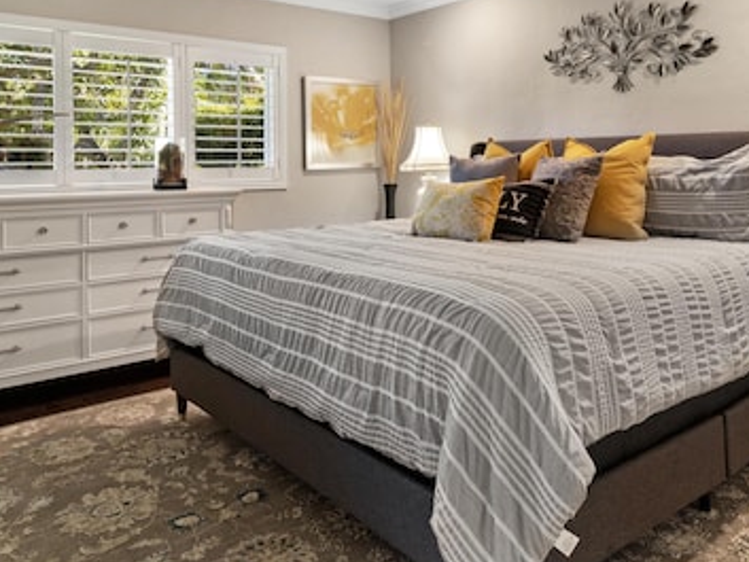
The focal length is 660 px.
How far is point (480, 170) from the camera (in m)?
3.56
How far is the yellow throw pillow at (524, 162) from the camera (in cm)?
367.8
